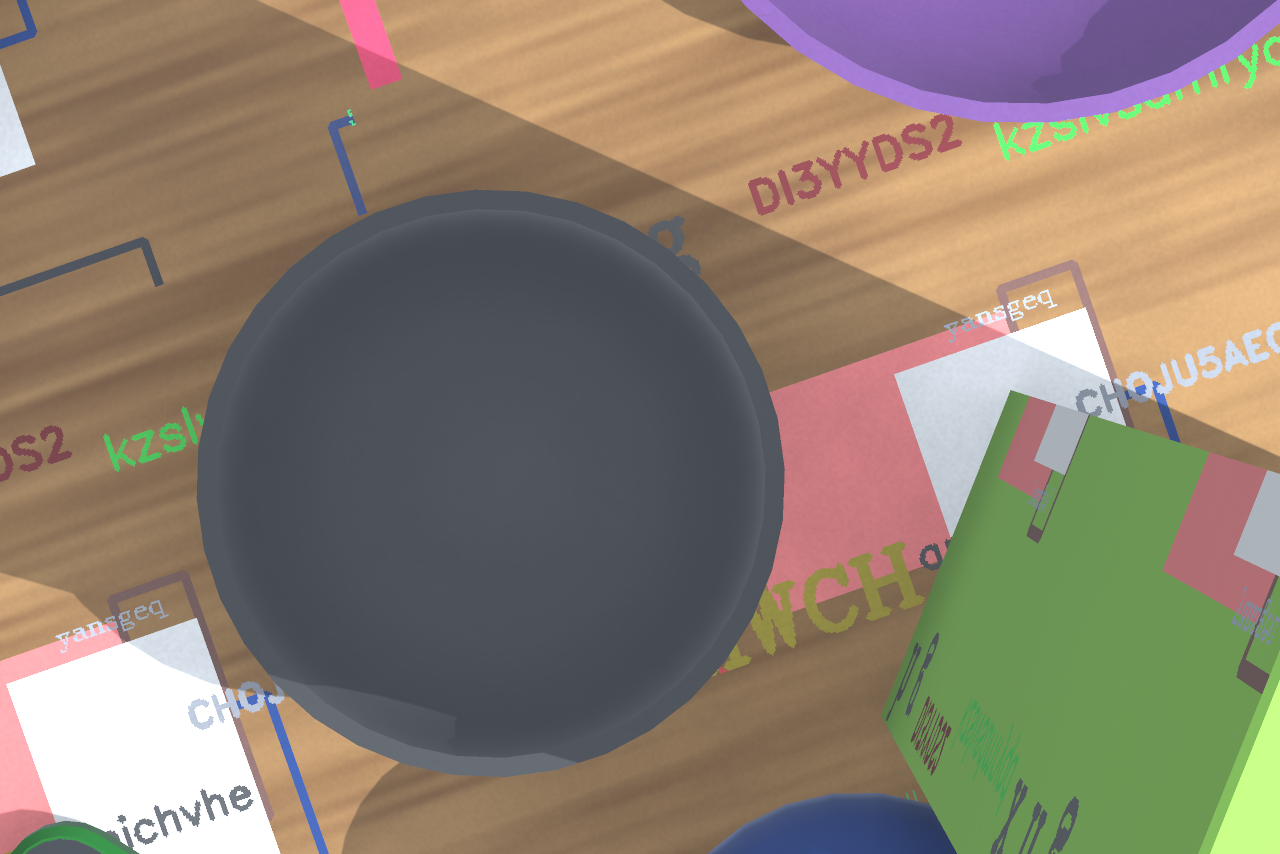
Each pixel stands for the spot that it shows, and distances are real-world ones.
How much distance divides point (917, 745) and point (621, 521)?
0.081m

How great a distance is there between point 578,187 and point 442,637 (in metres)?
0.076

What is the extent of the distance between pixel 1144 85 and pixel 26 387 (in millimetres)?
186

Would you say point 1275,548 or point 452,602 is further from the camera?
point 452,602

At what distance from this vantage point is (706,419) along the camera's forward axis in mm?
614

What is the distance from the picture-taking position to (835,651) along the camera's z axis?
62.8cm

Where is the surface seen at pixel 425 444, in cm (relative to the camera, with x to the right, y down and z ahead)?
(-3.5, 0.3, 62.3)

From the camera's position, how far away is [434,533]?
624mm

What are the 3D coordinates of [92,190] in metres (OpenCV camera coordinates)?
(-0.089, -0.038, 0.625)

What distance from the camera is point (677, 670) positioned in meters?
0.603

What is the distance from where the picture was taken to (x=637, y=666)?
61.2 cm

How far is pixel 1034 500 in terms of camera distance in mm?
539

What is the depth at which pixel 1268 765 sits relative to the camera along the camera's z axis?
331 mm

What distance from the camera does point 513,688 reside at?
61.7 centimetres

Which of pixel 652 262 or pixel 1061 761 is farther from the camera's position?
pixel 652 262

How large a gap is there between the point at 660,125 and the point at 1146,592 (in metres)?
0.228

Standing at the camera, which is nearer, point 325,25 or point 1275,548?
point 1275,548
